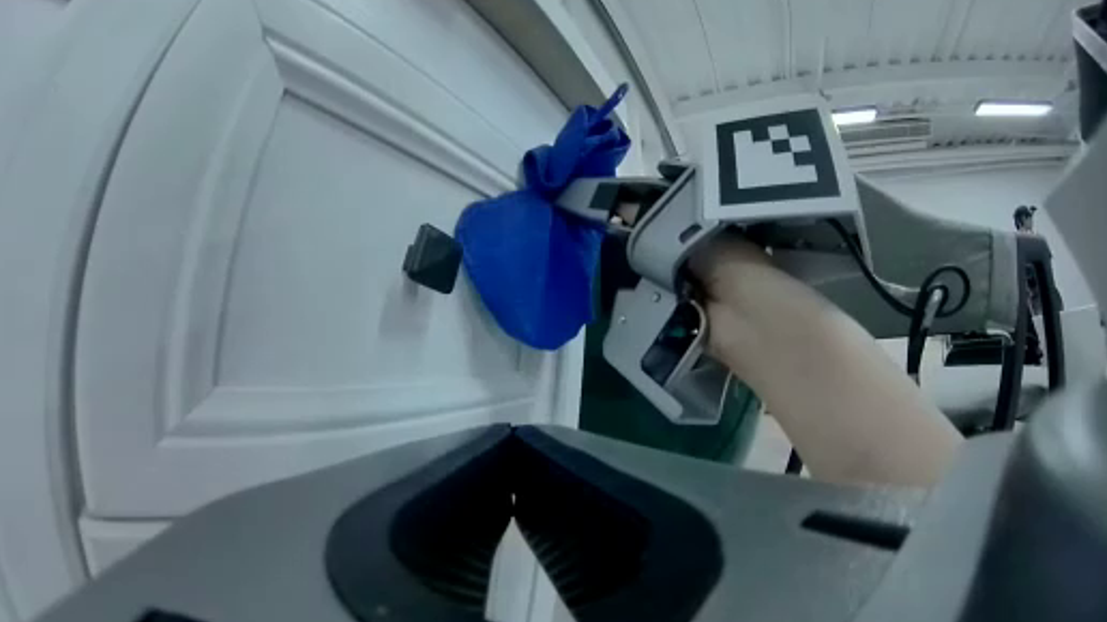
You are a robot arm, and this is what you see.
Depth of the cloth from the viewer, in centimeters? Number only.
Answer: 21.9
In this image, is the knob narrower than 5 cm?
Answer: yes
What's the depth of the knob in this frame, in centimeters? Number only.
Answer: 15.5
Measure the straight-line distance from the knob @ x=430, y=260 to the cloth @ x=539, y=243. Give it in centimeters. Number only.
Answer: 8.8
